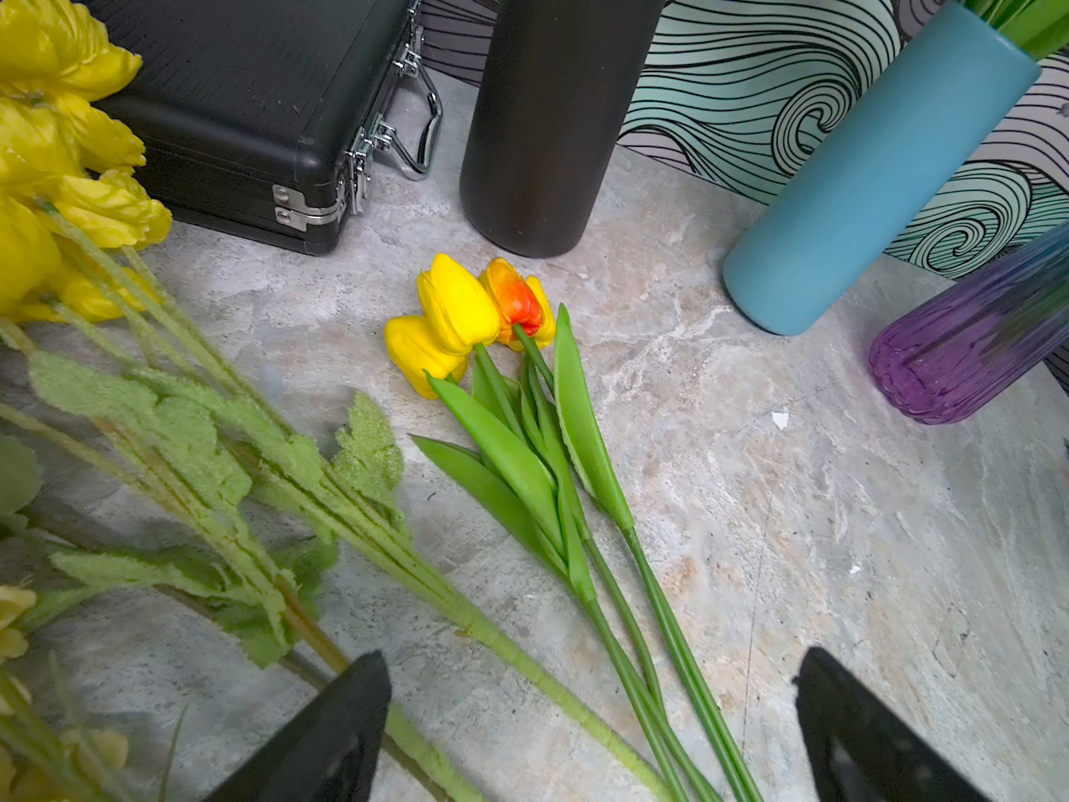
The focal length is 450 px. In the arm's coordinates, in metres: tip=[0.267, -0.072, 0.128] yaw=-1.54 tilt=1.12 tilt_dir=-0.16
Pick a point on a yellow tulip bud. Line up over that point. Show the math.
Yellow tulip bud: pixel (460, 310)
Spot straight below the gripper: (485, 709)
Offset right in the picture ≈ -0.043 m
Offset up in the picture ≈ 0.149 m
Picture right, in the arm's axes = (cos(yaw), sin(yaw)) = (cos(-1.54), sin(-1.54)) = (0.031, -1.000)
Picture up, in the arm's axes = (-sin(yaw), cos(yaw)) = (1.000, 0.031)
Move = offset right * picture right + offset up * picture up = -0.043 * (0.031, -1.000) + 0.149 * (1.000, 0.031) = (0.148, 0.048) m
Goal = tip + move = (0.267, -0.072) + (0.148, 0.048) = (0.415, -0.024) m
Distance to move = sqrt(0.148^2 + 0.048^2) = 0.156 m
Lined up before the move (within 0.02 m)? 0.156 >= 0.02, so no
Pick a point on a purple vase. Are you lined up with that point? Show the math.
Purple vase: pixel (955, 352)
Spot straight below the gripper: (485, 709)
Offset right in the picture ≈ 0.364 m
Offset up in the picture ≈ 0.249 m
Picture right, in the arm's axes = (cos(yaw), sin(yaw)) = (cos(-1.54), sin(-1.54)) = (0.031, -1.000)
Picture up, in the arm's axes = (-sin(yaw), cos(yaw)) = (1.000, 0.031)
Move = offset right * picture right + offset up * picture up = 0.364 * (0.031, -1.000) + 0.249 * (1.000, 0.031) = (0.260, -0.356) m
Goal = tip + move = (0.267, -0.072) + (0.260, -0.356) = (0.527, -0.428) m
Distance to move = sqrt(0.260^2 + (-0.356)^2) = 0.441 m
Lined up (within 0.02 m)? 0.441 >= 0.02, so no
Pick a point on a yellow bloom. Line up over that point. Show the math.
Yellow bloom: pixel (415, 352)
Spot straight below the gripper: (485, 709)
Offset right in the picture ≈ -0.062 m
Offset up in the picture ≈ 0.145 m
Picture right, in the arm's axes = (cos(yaw), sin(yaw)) = (cos(-1.54), sin(-1.54)) = (0.031, -1.000)
Picture up, in the arm's axes = (-sin(yaw), cos(yaw)) = (1.000, 0.031)
Move = offset right * picture right + offset up * picture up = -0.062 * (0.031, -1.000) + 0.145 * (1.000, 0.031) = (0.143, 0.066) m
Goal = tip + move = (0.267, -0.072) + (0.143, 0.066) = (0.410, -0.006) m
Distance to move = sqrt(0.143^2 + 0.066^2) = 0.157 m
Lined up before the move (within 0.02 m)? 0.157 >= 0.02, so no
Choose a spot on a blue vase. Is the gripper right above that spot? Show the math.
Blue vase: pixel (959, 76)
Spot straight below the gripper: (485, 709)
Offset right in the picture ≈ 0.207 m
Offset up in the picture ≈ 0.291 m
Picture right, in the arm's axes = (cos(yaw), sin(yaw)) = (cos(-1.54), sin(-1.54)) = (0.031, -1.000)
Picture up, in the arm's axes = (-sin(yaw), cos(yaw)) = (1.000, 0.031)
Move = offset right * picture right + offset up * picture up = 0.207 * (0.031, -1.000) + 0.291 * (1.000, 0.031) = (0.297, -0.198) m
Goal = tip + move = (0.267, -0.072) + (0.297, -0.198) = (0.564, -0.270) m
Distance to move = sqrt(0.297^2 + (-0.198)^2) = 0.357 m
Lined up (within 0.02 m)? 0.357 >= 0.02, so no
